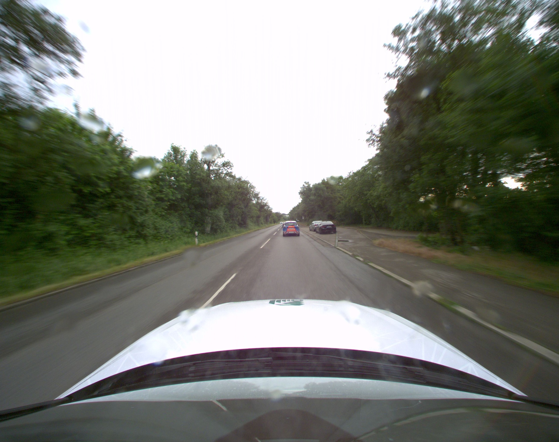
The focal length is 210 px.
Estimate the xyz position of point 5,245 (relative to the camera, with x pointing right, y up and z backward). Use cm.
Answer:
(-984, -91, -741)

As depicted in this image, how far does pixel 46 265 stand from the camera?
281 inches

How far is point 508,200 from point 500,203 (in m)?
0.28

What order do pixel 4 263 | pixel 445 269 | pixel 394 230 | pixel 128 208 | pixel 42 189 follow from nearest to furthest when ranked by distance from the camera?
pixel 445 269 → pixel 4 263 → pixel 42 189 → pixel 128 208 → pixel 394 230

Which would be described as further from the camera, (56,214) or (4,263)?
(56,214)

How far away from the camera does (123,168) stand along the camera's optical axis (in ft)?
39.0

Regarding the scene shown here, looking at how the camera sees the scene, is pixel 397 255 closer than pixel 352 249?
Yes

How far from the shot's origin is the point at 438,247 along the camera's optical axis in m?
10.5

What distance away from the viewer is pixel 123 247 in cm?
1185

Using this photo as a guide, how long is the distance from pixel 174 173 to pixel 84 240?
1001 centimetres

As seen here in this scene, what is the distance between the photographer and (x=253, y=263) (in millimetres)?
7650

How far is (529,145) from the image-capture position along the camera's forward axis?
3816 mm

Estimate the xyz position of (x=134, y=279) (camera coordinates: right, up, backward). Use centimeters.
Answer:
(-455, -179, -640)

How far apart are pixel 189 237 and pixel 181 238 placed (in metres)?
1.55

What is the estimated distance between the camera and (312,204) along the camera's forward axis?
5269cm

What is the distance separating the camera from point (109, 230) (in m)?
10.9

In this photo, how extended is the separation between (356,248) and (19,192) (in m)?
13.8

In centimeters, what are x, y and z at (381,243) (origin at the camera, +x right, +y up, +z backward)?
(531, -126, -1131)

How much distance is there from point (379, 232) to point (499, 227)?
54.7ft

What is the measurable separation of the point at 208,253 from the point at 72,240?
19.9 feet

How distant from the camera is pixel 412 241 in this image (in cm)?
1265

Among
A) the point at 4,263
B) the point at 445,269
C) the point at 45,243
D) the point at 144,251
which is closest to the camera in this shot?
the point at 445,269

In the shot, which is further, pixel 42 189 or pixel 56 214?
pixel 56 214
